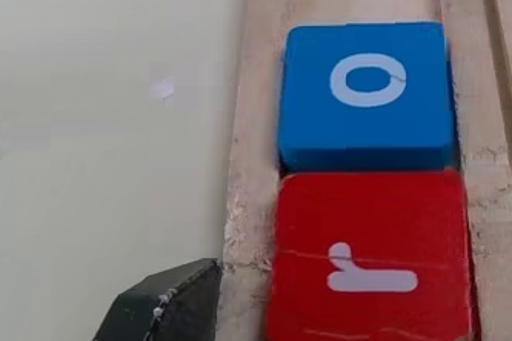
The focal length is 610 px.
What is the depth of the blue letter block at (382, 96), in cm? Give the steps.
True span ≈ 3.1 cm
Edges: (281, 98), (450, 96)
Span in the image = √((450 - 281)² + (98 - 96)²) = 169 px
Depth = focal length · true span / span in the image = 610 · 3.1 / 169 = 11.2 cm
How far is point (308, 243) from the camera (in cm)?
9.7
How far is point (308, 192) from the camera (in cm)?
10.1
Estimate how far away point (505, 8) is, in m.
0.13
